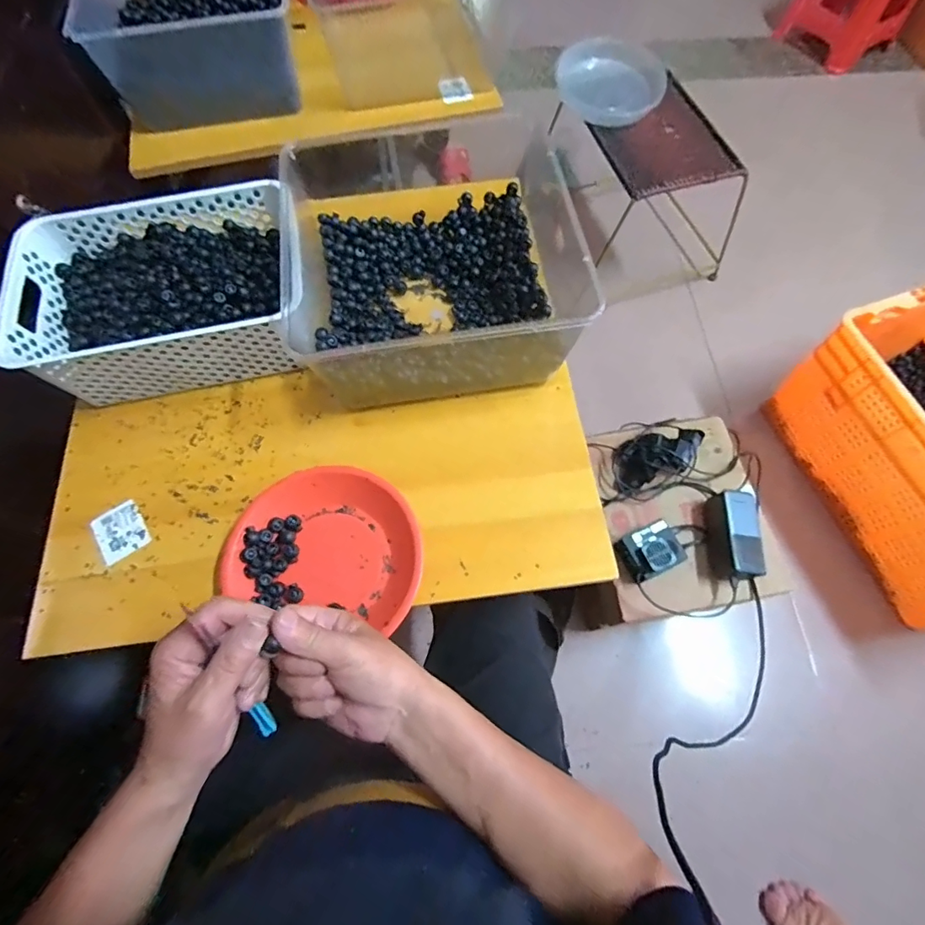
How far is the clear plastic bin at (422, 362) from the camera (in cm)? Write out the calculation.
Endpoints: (281, 260), (593, 262)
Real size ≈ 36.5 cm
Size in pixels = √((593 − 281)² + (262 − 260)²) = 312 px
Focal length ≈ 480 px
Distance = focal length × real size / size in pixels = 480 × 36.5 / 312 = 56.2 cm
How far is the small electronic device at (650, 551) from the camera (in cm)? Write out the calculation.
Endpoints: (621, 563), (677, 535)
Real size ≈ 9.5 cm
Size in pixels = √((677 − 621)² + (563 − 535)²) = 63 px
Distance = focal length × real size / size in pixels = 480 × 9.5 / 63 = 72.4 cm
